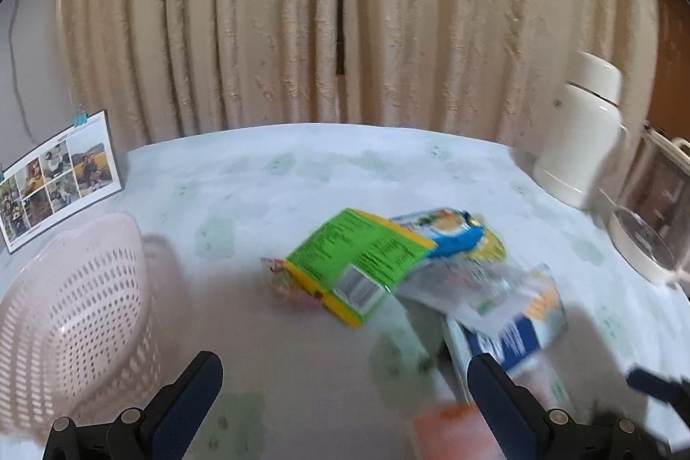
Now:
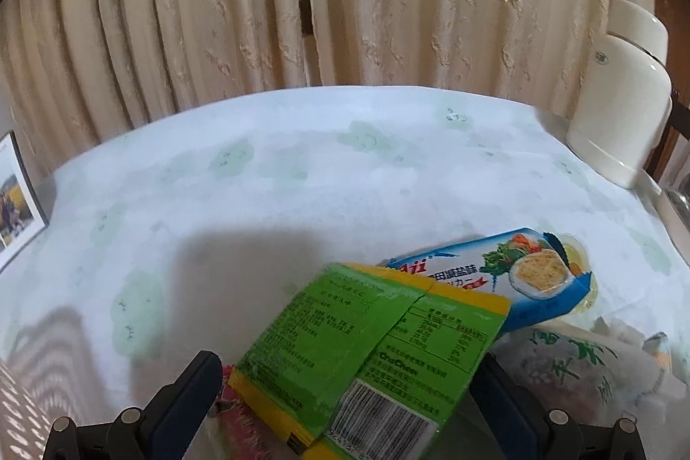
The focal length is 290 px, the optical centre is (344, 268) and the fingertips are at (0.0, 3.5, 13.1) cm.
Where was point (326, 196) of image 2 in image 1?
[339, 192]
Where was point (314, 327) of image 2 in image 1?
[333, 240]
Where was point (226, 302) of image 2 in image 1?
[275, 235]
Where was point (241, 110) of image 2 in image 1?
[287, 134]
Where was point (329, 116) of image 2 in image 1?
[348, 144]
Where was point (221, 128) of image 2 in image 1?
[272, 144]
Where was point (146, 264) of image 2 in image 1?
[220, 214]
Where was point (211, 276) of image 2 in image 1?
[267, 223]
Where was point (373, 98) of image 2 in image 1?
[381, 135]
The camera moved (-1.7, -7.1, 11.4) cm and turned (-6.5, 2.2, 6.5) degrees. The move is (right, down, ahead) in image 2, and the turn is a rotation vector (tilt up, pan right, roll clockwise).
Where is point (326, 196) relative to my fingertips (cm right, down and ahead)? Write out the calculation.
In image 1: (339, 192)
Lens distortion: small
With the camera's turn undone = (339, 192) rotated by (6.5, -2.2, -6.5) degrees = (317, 157)
Shift in y = 157 - 196 = -39 px
Pixels from centre = 157 - 268 = -111 px
Depth = (focal length * move down - pixels from centre * move ahead) / shift = (290 * (-7.1) - (-111) * 11.4) / (-39) = (-2059 - (-1265.4)) / (-39) = -793.6 / (-39) = 20.3 cm
Right of the camera = (x - centre x) * depth / focal length = (326 - 344) * 20.3 / 290 = -1.3 cm
Down from the camera = (y - centre y) * depth / focal length = (196 - 268) * 20.3 / 290 = -5.0 cm
From the fingertips = (right, down, depth) - fingertips = (-1.3, -5.0, 20.3) - (0.0, 3.5, 13.1) = (-1.3, -8.5, 7.2) cm
Is that point where the fingertips would close? no
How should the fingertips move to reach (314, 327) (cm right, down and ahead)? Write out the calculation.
In image 1: (333, 240)
Lens distortion: small
With the camera's turn undone = (333, 240) rotated by (6.5, -2.2, -6.5) degrees = (316, 208)
Shift in y = 208 - 327 = -119 px
Pixels from centre = 208 - 268 = -60 px
Depth = (focal length * move down - pixels from centre * move ahead) / shift = (290 * (-7.1) - (-60) * 11.4) / (-119) = (-2059 - (-684)) / (-119) = -1375 / (-119) = 11.6 cm
Right of the camera = (x - centre x) * depth / focal length = (314 - 344) * 11.6 / 290 = -1.2 cm
Down from the camera = (y - centre y) * depth / focal length = (327 - 268) * 11.6 / 290 = 2.4 cm
From the fingertips = (right, down, depth) - fingertips = (-1.2, 2.4, 11.6) - (0.0, 3.5, 13.1) = (-1.2, -1.1, -1.5) cm
Is that point where the fingertips would close? maybe
